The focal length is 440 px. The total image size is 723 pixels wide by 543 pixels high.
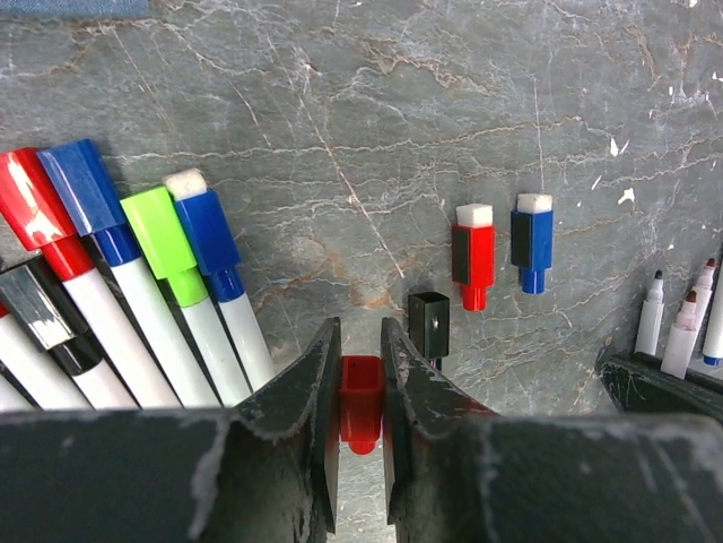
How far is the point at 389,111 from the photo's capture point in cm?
15.2

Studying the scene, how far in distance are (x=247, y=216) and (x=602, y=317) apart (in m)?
0.177

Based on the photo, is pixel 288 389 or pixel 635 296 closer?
pixel 288 389

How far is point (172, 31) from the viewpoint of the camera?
0.122m

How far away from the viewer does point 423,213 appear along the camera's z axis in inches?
6.52

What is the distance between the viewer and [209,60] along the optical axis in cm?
12.8

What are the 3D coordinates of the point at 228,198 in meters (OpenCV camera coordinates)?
(-0.044, -0.023, 0.138)

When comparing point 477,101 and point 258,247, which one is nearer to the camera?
point 258,247

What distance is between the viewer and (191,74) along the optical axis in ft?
0.415

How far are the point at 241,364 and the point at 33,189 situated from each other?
0.076m

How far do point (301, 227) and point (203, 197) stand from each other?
0.035m

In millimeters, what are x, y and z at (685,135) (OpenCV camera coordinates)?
(155, -66, 213)

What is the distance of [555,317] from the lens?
20.4 centimetres

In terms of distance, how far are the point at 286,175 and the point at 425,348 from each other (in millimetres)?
79

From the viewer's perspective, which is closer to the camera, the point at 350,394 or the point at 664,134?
the point at 350,394

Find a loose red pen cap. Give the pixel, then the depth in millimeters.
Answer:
(362, 398), 115 millimeters

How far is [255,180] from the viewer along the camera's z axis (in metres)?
0.140

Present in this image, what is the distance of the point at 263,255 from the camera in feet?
0.479
